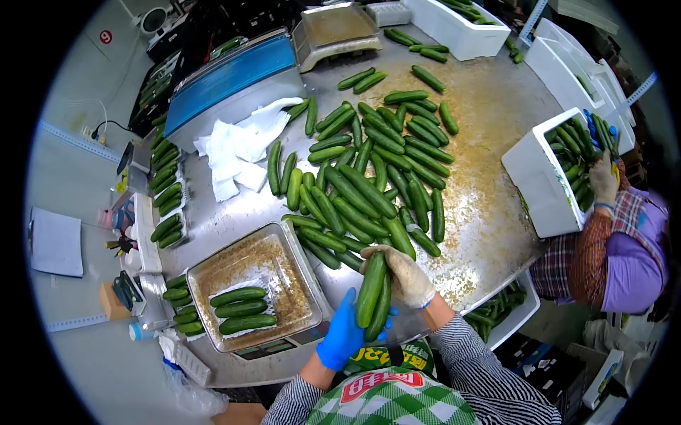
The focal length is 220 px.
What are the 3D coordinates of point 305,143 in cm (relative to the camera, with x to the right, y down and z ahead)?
(-14.6, -20.9, 60.4)

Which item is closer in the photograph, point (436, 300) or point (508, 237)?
point (436, 300)

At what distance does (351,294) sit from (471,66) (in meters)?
0.932

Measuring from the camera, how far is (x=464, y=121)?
0.594 m

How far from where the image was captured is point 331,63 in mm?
689

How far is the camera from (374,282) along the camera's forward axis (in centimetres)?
33.8

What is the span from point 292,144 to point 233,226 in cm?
30.3

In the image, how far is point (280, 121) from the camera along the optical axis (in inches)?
23.22

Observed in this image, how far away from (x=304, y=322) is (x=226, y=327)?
0.606 feet

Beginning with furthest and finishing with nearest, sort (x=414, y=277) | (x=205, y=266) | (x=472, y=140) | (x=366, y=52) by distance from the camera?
(x=366, y=52) > (x=472, y=140) > (x=205, y=266) > (x=414, y=277)

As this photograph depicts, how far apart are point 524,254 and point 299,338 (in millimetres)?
686

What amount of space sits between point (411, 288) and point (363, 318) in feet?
0.306

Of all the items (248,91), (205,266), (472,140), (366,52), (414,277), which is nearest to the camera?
(414,277)

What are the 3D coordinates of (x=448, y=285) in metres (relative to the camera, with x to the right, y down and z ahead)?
(0.244, 0.184, 0.510)

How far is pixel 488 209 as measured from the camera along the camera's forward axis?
0.541 m

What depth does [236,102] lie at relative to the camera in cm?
51.8

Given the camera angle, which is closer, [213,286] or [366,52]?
[213,286]

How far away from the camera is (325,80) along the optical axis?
65.0 centimetres

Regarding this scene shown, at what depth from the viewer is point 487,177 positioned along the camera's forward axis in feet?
1.812

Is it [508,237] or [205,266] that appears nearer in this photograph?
[205,266]

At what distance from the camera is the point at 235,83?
0.465m

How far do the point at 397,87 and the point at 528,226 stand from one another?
624 mm

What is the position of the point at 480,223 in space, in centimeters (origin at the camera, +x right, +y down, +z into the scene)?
(34.8, 2.4, 53.4)
